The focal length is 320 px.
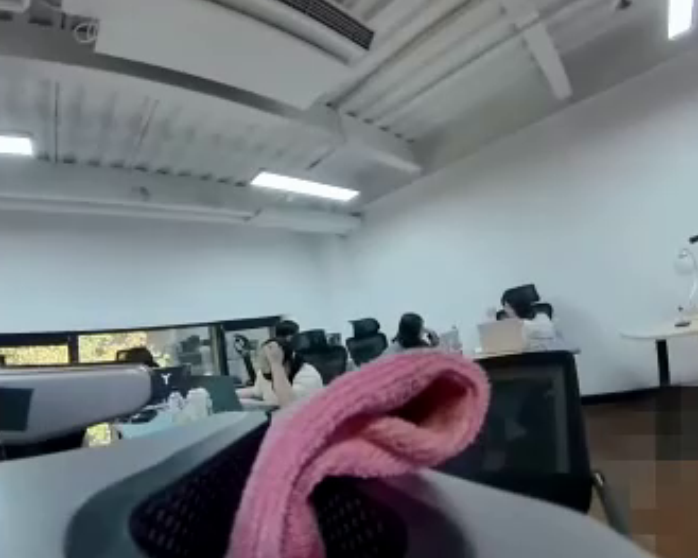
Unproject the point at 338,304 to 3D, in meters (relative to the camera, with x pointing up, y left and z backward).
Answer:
(-0.359, 0.143, -4.534)

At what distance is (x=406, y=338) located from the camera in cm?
251.7

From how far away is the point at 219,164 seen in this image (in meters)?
3.042

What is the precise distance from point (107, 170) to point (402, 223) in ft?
10.691

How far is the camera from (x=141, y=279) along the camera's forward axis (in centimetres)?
290.9

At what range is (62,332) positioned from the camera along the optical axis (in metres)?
2.288

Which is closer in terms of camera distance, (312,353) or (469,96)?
(312,353)

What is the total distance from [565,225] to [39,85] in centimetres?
425.9

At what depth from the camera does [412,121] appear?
3055mm

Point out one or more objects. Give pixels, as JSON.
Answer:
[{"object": "cloth", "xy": [361, 416]}]

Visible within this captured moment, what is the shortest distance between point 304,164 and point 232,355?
2.420m

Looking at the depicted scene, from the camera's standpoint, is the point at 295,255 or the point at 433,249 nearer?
the point at 433,249

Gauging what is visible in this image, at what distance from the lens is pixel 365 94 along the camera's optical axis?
8.135 ft

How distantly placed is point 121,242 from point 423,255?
3302 millimetres

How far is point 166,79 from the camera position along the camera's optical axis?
145.2 cm

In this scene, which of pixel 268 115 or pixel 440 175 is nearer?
pixel 268 115

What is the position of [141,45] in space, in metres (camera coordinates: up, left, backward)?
(1.153, 0.965, -1.121)

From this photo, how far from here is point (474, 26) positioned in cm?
191.4
